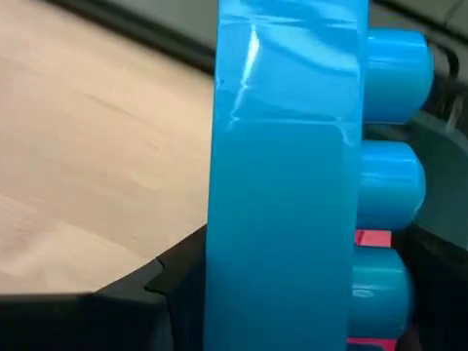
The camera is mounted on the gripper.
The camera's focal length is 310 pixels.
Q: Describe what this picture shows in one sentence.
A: A close-up view shows a long, shiny blue object with rounded blue knobs along its right side, in front of a blurry pale wooden surface, with dark shapes along the bottom and bits of pink behind the knobs.
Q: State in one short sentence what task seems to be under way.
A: A gripper seems to be holding or handling a blue object near a wooden surface.
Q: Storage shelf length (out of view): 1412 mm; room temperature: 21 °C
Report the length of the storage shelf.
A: The storage shelf is 1412 mm long.
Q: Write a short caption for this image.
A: Glossy blue knobbed object, close up
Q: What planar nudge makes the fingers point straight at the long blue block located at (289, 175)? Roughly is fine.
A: 1 cm to the left; 3 cm up.
